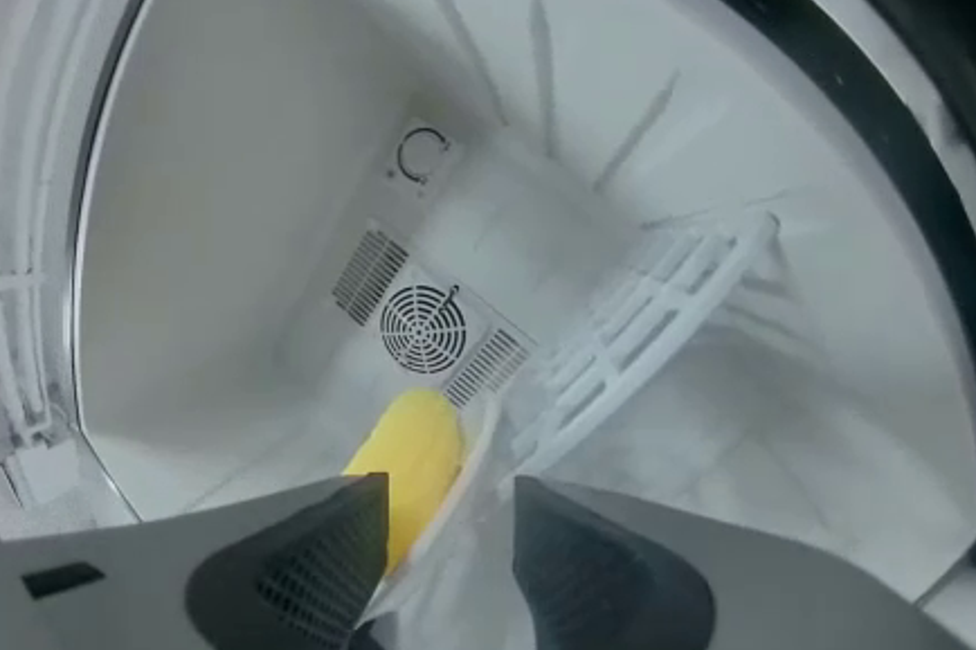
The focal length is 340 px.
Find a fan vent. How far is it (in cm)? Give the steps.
Pixel: (417, 325)
Endpoints: (423, 284), (423, 374)
Size in pixels = 374 - 284 = 90 px
Actual size ~ 8.1 cm
Distance = focal length * actual size / size in pixels = 340 * 8.1 / 90 = 30.6 cm
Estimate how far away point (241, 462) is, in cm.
26.1
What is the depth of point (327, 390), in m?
0.345
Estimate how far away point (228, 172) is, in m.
0.177
